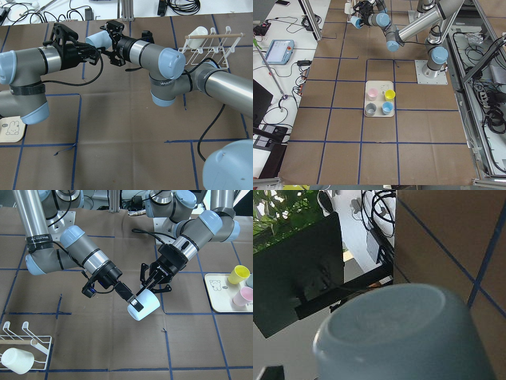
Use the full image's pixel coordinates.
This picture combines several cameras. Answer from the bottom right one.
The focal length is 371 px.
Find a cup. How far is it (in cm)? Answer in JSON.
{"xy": [406, 359], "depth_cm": 11.8}
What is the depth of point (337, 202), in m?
1.422
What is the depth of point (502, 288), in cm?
54.8
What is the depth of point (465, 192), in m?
0.523
